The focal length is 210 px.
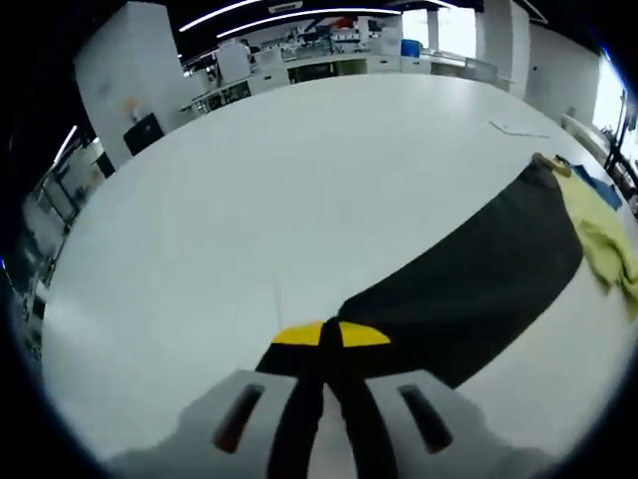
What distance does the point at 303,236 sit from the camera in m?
0.177

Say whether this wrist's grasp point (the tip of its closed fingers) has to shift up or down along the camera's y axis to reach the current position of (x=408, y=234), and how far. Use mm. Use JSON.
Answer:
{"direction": "up", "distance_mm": 50}

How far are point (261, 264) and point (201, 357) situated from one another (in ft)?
0.304

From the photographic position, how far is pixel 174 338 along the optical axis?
0.416 ft

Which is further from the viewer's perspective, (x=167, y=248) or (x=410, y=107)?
(x=410, y=107)

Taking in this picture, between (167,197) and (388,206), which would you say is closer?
(388,206)

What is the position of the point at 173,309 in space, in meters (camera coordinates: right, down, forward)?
(-0.141, 0.069, 0.144)

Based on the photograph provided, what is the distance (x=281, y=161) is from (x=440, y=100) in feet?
1.397

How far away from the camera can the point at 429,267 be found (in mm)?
139

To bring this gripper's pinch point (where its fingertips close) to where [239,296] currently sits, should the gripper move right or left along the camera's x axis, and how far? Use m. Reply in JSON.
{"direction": "left", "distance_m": 0.066}

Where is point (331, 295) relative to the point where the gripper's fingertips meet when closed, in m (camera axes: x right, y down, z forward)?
(0.005, -0.008, 0.016)

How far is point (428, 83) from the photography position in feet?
1.698

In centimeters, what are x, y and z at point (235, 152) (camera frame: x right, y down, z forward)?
(-15.5, -13.7, 31.0)

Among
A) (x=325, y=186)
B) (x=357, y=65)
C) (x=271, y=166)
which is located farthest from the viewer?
(x=357, y=65)

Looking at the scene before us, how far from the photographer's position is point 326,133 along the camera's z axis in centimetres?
29.7

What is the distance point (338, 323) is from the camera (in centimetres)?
11.3

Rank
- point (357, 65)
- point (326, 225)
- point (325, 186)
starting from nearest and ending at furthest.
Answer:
point (326, 225)
point (325, 186)
point (357, 65)

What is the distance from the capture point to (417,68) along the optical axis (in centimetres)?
162.4

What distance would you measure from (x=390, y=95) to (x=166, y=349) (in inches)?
23.57

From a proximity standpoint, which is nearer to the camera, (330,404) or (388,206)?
(330,404)

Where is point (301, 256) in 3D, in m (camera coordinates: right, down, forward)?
(-0.021, 0.018, 0.164)

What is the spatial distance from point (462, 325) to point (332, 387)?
88mm

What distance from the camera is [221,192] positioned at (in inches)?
9.45

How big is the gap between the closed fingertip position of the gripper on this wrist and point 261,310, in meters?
0.048

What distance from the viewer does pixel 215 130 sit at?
0.437 meters

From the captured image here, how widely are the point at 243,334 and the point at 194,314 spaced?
53mm

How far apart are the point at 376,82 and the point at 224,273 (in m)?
0.671
